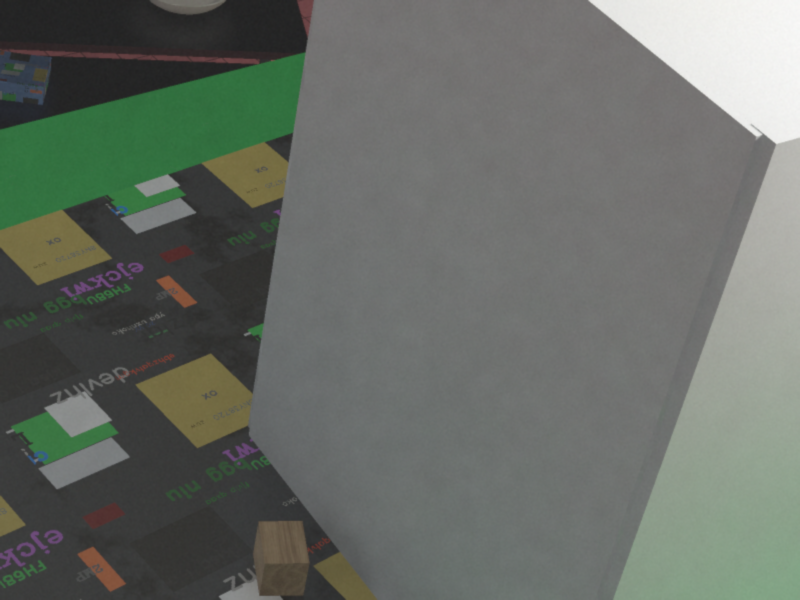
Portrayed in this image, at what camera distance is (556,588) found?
84.9cm

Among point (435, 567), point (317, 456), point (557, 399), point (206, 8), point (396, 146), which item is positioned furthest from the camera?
point (206, 8)

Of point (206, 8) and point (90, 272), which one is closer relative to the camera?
point (90, 272)

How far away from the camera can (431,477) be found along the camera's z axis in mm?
919

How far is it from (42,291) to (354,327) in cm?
29.5

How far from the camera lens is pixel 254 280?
1.201m

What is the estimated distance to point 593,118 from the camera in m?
0.741

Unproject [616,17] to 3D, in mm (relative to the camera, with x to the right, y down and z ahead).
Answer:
(87, -113, 718)

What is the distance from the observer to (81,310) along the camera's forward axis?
1.148 metres

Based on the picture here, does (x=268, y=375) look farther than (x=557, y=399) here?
Yes

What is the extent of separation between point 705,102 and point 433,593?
36.4 centimetres

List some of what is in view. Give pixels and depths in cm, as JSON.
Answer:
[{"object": "block", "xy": [281, 558], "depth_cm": 97.6}]

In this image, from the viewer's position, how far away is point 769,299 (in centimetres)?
73.1

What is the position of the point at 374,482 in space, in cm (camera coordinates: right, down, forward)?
(-1.4, 9.9, 97.0)

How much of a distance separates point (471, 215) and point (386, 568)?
0.243 metres

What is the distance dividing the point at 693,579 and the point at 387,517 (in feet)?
0.609

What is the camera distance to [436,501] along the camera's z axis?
921 millimetres

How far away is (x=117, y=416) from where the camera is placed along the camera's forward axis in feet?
3.539
